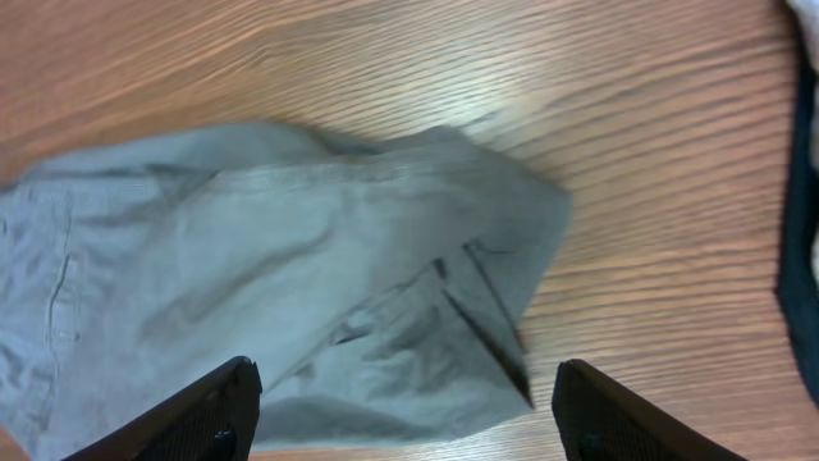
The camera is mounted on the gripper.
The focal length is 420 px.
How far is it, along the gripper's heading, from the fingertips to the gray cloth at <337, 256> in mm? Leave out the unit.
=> 93
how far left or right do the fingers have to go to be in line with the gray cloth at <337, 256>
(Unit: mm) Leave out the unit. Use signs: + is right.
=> -31
